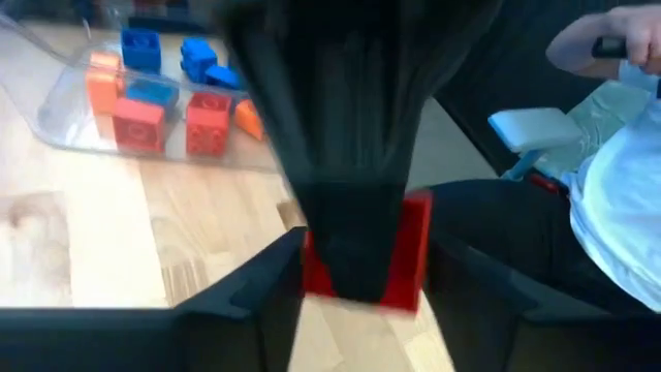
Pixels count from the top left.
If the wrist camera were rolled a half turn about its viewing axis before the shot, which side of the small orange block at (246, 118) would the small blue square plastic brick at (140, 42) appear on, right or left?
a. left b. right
b
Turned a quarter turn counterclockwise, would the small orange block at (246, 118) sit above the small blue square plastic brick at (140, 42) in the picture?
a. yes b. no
a
